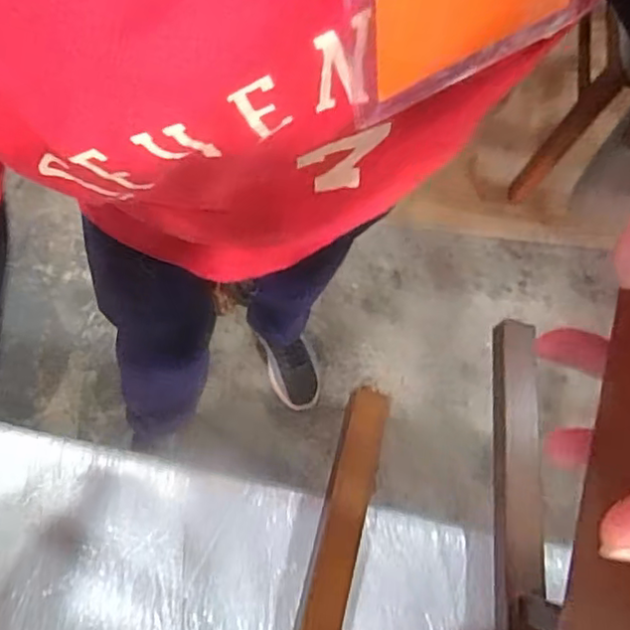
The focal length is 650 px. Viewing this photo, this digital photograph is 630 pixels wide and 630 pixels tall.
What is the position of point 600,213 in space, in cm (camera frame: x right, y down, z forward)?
(56.5, -20.8, 140.0)

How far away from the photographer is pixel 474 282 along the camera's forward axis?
5.038 ft

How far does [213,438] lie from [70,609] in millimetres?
748

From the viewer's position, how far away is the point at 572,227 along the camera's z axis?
1.47 meters

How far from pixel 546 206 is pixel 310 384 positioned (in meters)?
0.65

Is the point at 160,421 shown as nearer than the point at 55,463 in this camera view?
No

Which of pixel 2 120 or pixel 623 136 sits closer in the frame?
pixel 2 120

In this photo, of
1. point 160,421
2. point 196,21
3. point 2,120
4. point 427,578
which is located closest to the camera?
point 196,21

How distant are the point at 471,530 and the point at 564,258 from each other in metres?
1.08

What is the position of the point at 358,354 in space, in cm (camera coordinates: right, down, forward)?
(8.4, 8.2, 141.7)

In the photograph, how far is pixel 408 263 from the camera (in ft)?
4.96

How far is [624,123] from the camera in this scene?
1.23 meters

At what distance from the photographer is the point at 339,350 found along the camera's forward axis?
4.641 ft

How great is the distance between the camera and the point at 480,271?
157.2 centimetres

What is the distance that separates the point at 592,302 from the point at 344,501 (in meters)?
1.17

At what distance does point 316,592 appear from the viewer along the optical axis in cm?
57.2

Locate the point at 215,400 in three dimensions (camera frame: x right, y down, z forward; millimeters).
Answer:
(-213, 177, 1334)

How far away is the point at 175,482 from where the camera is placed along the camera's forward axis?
2.023 ft

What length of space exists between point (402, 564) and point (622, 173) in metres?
1.01

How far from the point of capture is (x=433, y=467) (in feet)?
4.48

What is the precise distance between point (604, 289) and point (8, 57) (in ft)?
5.20

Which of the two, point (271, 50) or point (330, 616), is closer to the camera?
point (271, 50)

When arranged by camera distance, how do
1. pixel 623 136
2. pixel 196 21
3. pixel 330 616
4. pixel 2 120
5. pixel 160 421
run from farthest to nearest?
pixel 623 136 → pixel 160 421 → pixel 330 616 → pixel 2 120 → pixel 196 21
